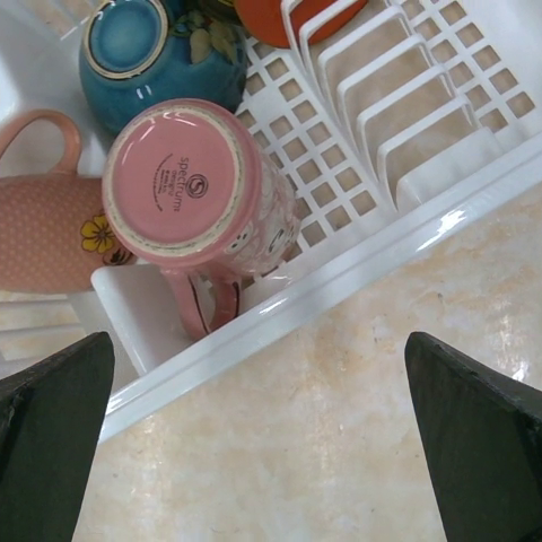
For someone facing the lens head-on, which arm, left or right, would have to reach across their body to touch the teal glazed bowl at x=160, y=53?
left
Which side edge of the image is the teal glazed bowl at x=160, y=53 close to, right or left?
left
